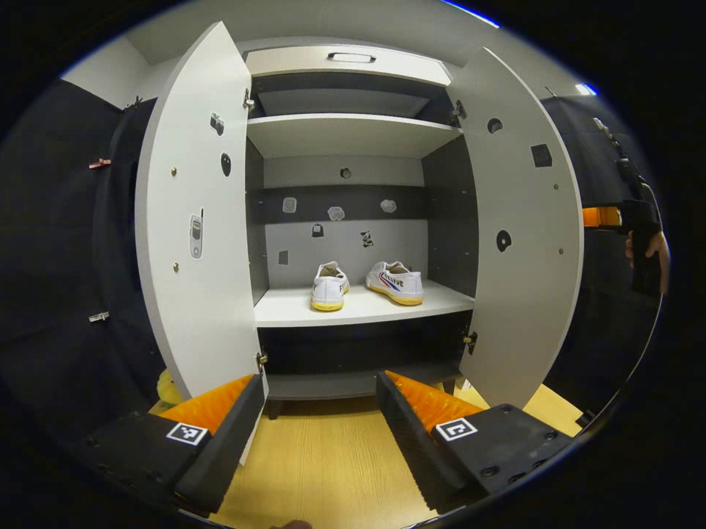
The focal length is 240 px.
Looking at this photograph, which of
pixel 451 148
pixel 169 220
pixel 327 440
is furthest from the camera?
pixel 451 148

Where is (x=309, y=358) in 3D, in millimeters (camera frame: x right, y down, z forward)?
(-106, 277, 557)

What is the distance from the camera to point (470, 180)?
0.439 metres

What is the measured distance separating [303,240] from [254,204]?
0.187 meters

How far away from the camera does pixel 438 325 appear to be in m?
0.614

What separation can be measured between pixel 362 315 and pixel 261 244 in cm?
34.1

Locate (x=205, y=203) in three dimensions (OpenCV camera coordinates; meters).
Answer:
(-0.163, -0.080, 0.218)

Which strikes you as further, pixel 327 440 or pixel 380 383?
pixel 327 440

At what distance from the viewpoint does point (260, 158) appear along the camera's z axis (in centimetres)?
55.9

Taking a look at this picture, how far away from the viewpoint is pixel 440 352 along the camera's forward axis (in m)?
0.563

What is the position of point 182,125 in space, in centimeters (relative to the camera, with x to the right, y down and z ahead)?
(-15.6, -15.7, 14.2)

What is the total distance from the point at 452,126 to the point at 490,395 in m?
0.650

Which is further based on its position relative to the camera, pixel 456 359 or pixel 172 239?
pixel 456 359

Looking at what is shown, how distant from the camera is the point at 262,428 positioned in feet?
1.298

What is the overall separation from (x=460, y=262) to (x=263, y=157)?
0.625 metres

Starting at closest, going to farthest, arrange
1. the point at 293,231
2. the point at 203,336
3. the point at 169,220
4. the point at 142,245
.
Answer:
1. the point at 142,245
2. the point at 169,220
3. the point at 203,336
4. the point at 293,231

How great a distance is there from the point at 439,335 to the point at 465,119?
61.7 centimetres

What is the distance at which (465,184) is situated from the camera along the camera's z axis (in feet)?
1.520

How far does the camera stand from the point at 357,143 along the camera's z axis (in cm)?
54.0

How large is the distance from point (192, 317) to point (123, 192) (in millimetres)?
881

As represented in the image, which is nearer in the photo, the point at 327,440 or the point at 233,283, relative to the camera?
the point at 233,283

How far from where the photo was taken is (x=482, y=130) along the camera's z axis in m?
0.337

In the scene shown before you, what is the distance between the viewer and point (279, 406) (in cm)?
43.9
